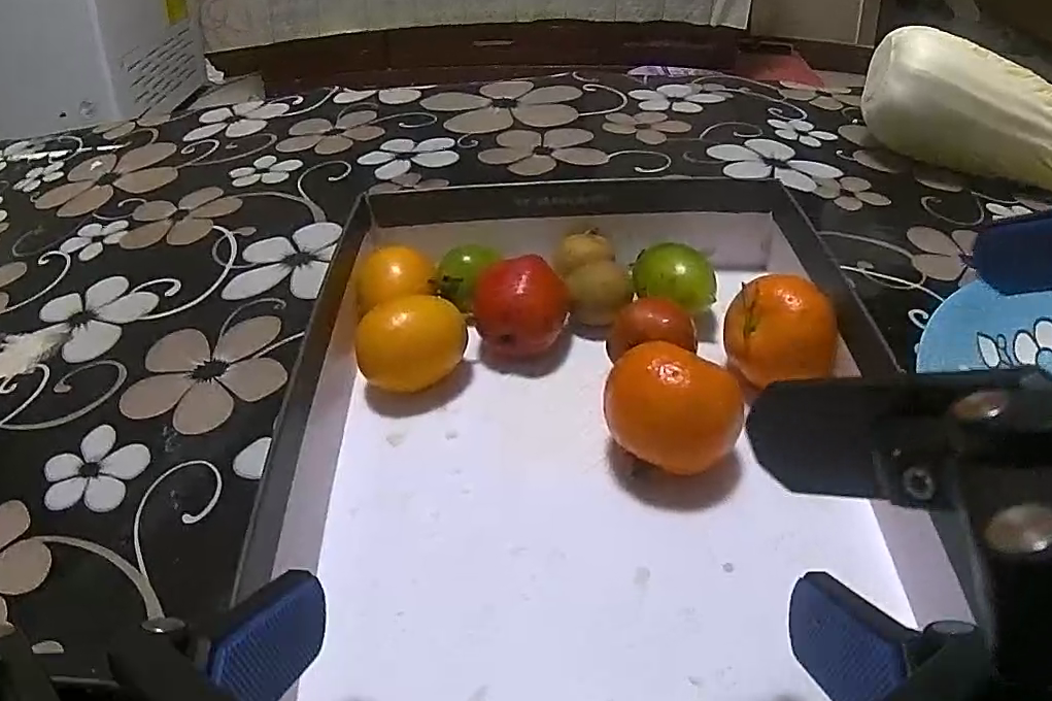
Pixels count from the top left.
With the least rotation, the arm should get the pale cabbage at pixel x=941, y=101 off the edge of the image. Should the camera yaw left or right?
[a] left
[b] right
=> [a] left
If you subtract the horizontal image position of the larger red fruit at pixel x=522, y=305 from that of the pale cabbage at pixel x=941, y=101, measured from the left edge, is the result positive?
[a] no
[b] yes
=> [b] yes
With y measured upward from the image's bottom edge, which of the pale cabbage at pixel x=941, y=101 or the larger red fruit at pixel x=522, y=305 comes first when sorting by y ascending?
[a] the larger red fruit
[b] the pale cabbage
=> [a] the larger red fruit
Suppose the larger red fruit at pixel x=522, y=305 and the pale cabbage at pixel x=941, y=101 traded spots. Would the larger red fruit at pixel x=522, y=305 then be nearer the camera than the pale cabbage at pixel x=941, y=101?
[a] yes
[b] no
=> [b] no
